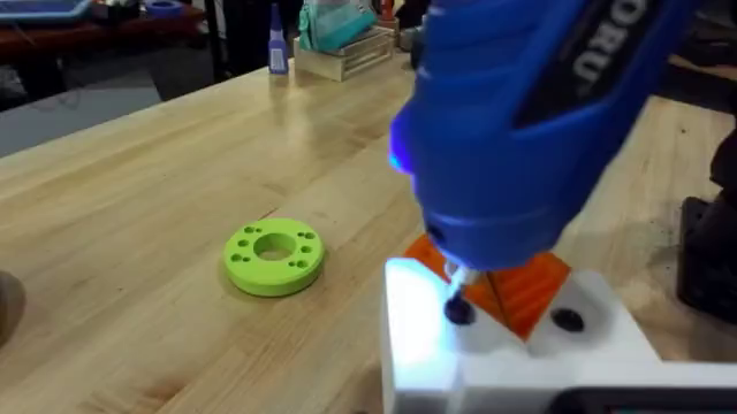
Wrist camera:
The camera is 288 mm above the table.
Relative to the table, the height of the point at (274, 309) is 0 mm.
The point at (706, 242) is 32 mm above the table.
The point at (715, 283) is 19 mm above the table.
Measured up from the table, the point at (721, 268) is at 23 mm.
